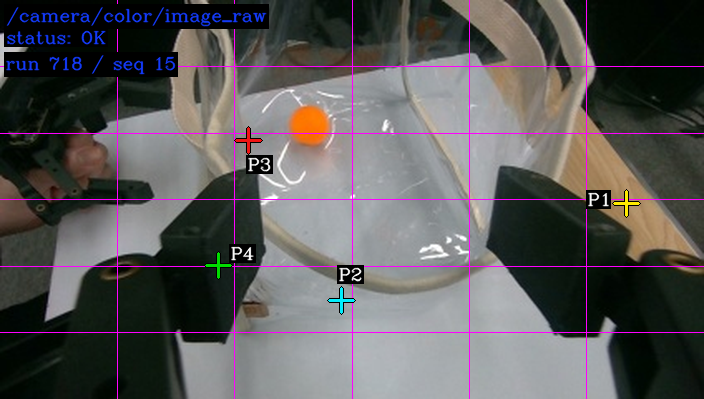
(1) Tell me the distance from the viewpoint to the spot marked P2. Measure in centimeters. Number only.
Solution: 31.4
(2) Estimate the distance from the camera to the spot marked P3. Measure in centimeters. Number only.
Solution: 39.5
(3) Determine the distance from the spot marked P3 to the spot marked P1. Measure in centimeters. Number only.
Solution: 41.2
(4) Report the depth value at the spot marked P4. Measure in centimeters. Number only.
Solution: 7.3
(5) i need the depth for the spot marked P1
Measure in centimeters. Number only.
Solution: 38.2
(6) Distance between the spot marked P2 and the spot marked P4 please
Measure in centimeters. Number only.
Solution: 25.3
